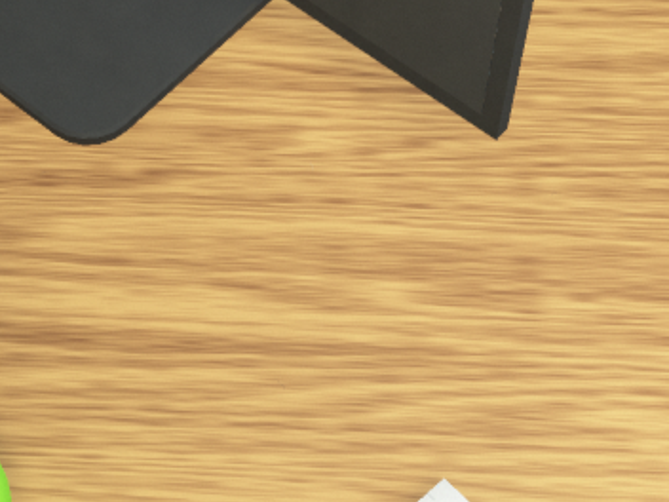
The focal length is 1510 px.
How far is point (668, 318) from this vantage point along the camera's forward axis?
28.13 inches

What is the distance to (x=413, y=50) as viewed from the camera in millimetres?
638

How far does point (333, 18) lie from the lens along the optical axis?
2.180 feet

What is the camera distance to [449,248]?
732 millimetres
